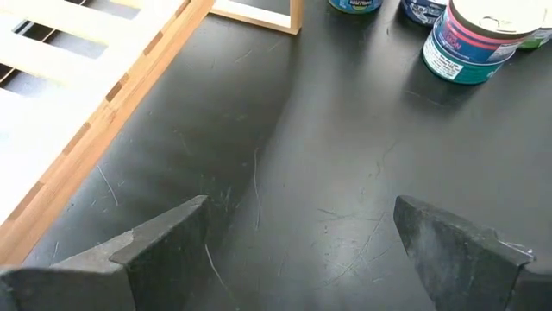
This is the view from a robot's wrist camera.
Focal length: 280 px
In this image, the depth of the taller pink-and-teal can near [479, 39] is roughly 26.6cm.
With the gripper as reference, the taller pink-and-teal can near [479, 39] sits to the right.
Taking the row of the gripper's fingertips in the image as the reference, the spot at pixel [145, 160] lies above it.
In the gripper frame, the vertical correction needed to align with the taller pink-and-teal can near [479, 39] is 7.2cm up.
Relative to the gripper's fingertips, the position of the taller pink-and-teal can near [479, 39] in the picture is higher.
